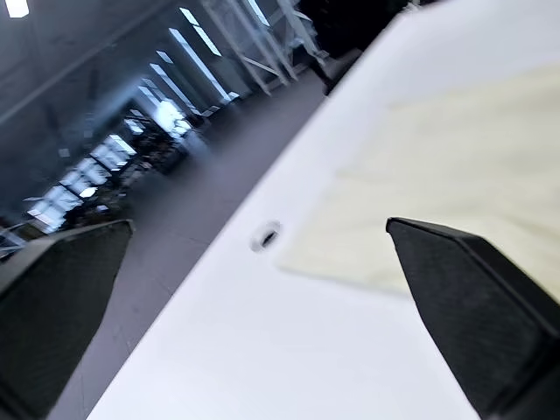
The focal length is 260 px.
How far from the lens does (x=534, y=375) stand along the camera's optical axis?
4.4 cm

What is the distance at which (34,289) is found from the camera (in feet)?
0.18

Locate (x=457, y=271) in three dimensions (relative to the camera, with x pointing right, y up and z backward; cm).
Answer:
(4.2, -1.2, -6.2)

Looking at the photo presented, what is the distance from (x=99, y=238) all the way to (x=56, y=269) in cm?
1.8

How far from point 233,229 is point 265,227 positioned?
0.329ft

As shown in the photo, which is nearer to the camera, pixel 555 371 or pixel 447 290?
pixel 555 371

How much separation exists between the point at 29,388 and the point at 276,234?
34.7cm

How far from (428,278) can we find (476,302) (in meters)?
0.02

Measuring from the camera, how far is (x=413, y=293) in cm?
8.3

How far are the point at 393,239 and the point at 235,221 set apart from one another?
17.62 inches

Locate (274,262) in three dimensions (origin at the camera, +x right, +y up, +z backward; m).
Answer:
(-0.005, -0.057, -0.355)

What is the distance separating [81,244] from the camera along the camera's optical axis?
0.07 m

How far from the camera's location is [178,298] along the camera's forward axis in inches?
18.71

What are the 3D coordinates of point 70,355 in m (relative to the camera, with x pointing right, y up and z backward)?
(-0.051, -0.033, -0.065)

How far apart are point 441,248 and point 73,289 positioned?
0.308 ft

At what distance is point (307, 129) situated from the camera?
58.7cm

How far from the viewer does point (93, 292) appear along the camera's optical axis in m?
0.07

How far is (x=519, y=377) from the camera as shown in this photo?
0.05m

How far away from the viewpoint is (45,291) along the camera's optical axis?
0.190ft
